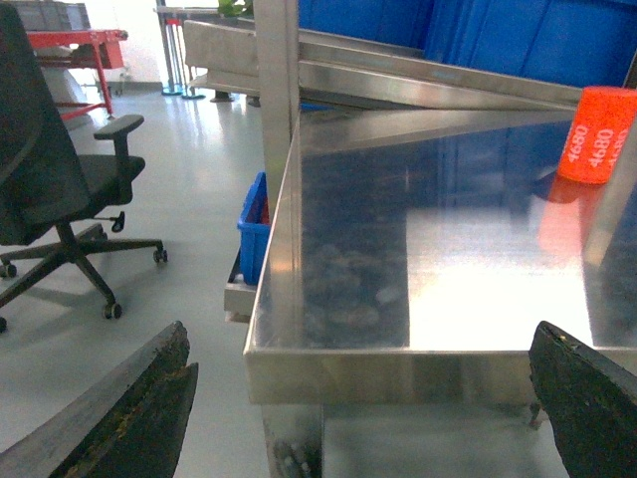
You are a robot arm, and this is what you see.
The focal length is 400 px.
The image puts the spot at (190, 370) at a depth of 9 cm.
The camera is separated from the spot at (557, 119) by 64 cm.
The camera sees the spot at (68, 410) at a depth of 7 cm.
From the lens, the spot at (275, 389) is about 22 cm away.
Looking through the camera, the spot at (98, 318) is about 142 cm away.
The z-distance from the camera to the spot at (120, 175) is 141 cm.
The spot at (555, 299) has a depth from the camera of 24 cm.
